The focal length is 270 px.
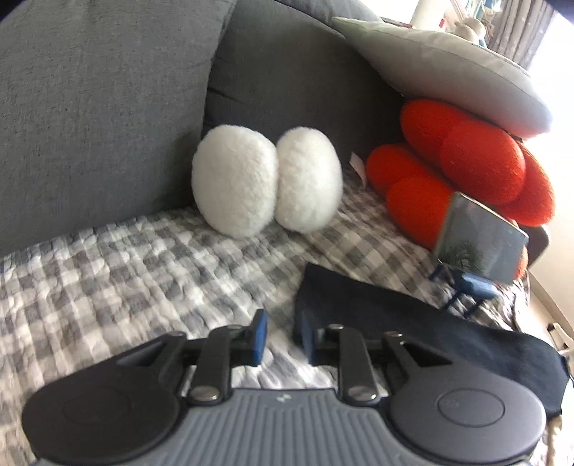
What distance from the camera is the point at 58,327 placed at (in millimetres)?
145

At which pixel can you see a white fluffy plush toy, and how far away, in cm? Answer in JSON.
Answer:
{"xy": [266, 181], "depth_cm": 23.1}

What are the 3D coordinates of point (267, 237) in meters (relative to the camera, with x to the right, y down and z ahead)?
(-0.017, -0.017, 0.288)

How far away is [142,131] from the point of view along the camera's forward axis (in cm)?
20.1

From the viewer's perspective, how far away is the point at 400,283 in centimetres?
28.1

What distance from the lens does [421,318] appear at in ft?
0.82

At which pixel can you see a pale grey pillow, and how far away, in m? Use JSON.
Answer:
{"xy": [445, 68], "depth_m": 0.258}

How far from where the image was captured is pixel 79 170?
17.1 centimetres

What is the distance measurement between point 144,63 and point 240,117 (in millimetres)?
163

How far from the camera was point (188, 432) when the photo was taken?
4.8cm

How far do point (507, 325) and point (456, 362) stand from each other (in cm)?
35.3

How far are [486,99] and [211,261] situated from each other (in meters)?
0.41

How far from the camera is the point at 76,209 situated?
0.18 meters

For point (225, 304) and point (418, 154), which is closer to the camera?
point (225, 304)

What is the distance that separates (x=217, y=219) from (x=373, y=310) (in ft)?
0.57

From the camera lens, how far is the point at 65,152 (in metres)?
0.16

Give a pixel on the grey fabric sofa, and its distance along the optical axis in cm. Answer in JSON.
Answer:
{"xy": [93, 108], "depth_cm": 15.9}

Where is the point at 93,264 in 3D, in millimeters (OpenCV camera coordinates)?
(-171, 10, 198)

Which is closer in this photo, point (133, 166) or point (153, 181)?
point (133, 166)

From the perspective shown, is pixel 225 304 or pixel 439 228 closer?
pixel 225 304
